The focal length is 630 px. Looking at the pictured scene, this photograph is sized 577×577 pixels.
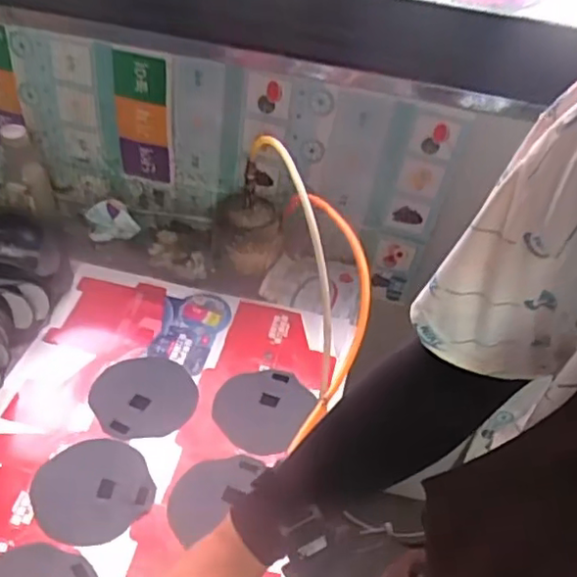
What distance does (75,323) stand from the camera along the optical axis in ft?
3.354

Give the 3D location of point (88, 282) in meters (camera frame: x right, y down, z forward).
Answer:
(-0.340, -0.007, 1.090)

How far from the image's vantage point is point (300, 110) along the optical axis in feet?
3.756

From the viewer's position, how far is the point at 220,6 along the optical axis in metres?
1.089

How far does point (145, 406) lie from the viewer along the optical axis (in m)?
0.904

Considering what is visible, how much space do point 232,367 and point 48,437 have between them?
0.928ft

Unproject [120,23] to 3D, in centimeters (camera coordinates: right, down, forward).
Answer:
(-26.8, -41.8, 107.7)

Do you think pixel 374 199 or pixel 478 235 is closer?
pixel 478 235

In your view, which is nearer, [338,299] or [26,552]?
[26,552]

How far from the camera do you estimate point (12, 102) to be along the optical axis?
1.198 metres

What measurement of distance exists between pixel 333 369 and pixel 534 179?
71.0 centimetres

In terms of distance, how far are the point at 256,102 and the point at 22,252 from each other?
0.476 m

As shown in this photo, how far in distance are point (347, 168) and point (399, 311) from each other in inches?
11.70

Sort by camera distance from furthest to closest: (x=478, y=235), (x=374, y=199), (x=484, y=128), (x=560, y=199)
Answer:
(x=374, y=199)
(x=484, y=128)
(x=478, y=235)
(x=560, y=199)

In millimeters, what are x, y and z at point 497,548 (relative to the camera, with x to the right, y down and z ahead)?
(109, 136, 317)

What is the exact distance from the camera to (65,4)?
3.594 ft

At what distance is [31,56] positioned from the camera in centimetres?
113.6

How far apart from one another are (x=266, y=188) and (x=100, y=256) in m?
0.320

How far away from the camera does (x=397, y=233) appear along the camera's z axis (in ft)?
3.889

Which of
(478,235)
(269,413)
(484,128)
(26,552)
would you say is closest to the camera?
(478,235)

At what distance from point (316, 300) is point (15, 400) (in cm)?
51.5

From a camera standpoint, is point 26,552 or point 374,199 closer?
point 26,552

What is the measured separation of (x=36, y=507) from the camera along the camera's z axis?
77.1 centimetres
